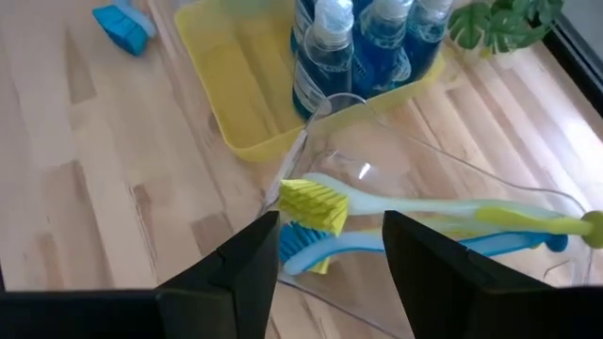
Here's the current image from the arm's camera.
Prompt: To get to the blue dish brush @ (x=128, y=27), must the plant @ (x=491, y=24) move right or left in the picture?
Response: left

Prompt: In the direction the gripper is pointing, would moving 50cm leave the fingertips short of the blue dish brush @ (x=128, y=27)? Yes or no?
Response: No

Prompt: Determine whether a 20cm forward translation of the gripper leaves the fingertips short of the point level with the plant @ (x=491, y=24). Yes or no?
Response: Yes

